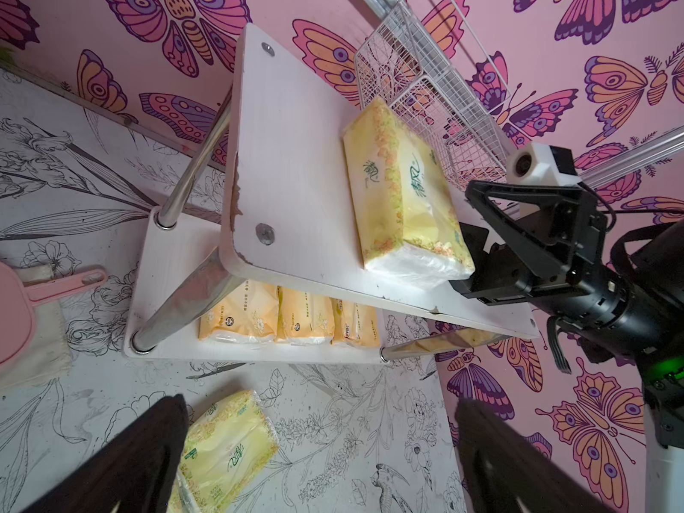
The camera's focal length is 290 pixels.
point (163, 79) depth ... 44 cm
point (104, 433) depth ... 32 cm
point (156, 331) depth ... 28 cm
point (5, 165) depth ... 34 cm
